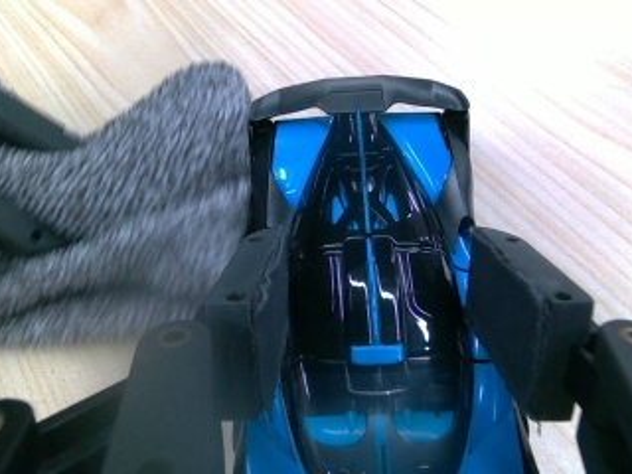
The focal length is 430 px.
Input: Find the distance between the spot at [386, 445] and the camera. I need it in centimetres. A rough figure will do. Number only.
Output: 8
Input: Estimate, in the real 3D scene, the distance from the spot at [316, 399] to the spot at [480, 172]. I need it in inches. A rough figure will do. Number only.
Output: 4
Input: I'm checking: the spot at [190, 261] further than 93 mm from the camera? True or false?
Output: true
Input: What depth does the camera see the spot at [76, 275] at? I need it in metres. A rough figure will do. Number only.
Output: 0.12
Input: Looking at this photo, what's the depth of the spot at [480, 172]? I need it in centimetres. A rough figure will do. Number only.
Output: 16
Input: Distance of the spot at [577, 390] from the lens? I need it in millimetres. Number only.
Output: 66
